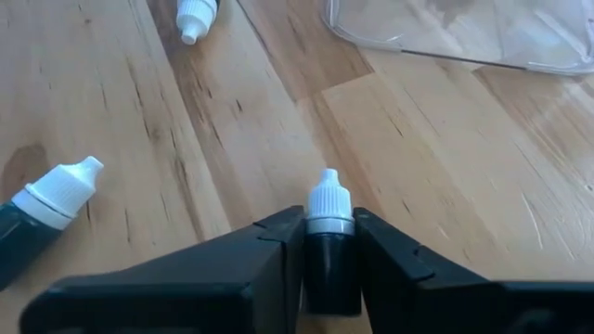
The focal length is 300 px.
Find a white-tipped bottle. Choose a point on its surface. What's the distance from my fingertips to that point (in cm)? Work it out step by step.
Where the fingertips would meet: pixel (331, 219), depth ≈ 10.9 cm
White-tipped bottle: pixel (192, 29), depth ≈ 13.7 cm
Forward = object depth − fingertip depth = 13.7 − 10.9 = 2.8 cm
Right of the fingertips ≈ -6.1 cm
Down from the fingertips ≈ -8.2 cm
Straight-line distance = √(forward² + right² + down²) = √(2.8² + (-6.1)² + (-8.2)²) = 10.6 cm
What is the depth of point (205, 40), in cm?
15.0
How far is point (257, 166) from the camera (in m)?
0.121
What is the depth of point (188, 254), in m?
0.060
